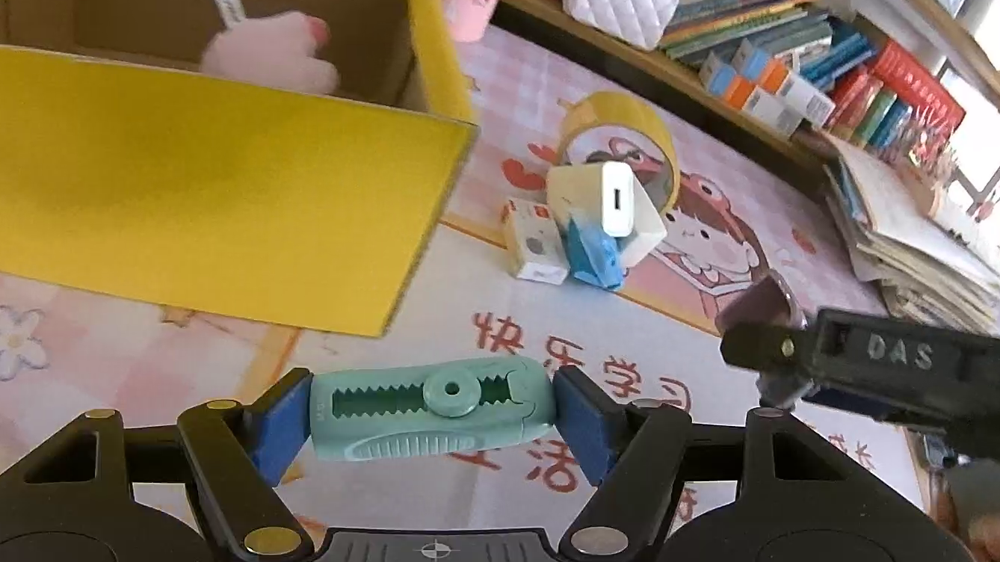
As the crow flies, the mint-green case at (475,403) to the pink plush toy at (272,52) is 21.3 centimeters.
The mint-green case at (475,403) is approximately 2.2 centimeters in width.
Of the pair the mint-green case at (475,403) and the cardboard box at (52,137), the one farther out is the cardboard box.
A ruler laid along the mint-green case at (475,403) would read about 5.9 centimeters.
